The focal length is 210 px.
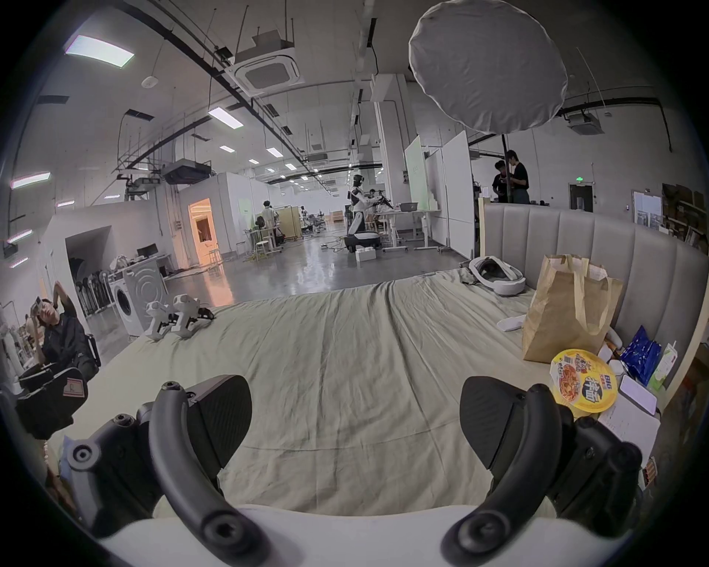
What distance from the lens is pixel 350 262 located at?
3644 millimetres

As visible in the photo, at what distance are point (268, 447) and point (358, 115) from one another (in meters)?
7.689

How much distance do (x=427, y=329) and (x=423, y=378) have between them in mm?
205

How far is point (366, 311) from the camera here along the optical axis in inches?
30.41

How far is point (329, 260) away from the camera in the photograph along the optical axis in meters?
4.060

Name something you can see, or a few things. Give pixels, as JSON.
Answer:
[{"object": "grey headboard", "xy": [576, 237]}, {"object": "paper bag", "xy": [567, 306]}, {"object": "noodle cup", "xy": [583, 382]}]

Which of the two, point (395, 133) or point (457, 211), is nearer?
point (457, 211)

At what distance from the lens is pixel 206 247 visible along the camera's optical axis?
6.078m

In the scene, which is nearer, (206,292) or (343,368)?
(343,368)

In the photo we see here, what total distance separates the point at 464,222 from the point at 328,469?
312.2cm

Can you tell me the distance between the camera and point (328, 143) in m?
6.495

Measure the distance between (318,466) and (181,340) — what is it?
31.28 inches

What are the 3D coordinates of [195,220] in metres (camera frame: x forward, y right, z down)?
(5.784, -5.576, -2.206)

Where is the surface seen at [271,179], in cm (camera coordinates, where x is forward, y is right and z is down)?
(656.5, -295.9, -371.3)

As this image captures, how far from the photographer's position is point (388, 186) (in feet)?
17.925

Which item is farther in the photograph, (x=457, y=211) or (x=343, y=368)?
(x=457, y=211)

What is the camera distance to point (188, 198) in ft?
17.911

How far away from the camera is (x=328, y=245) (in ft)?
17.105
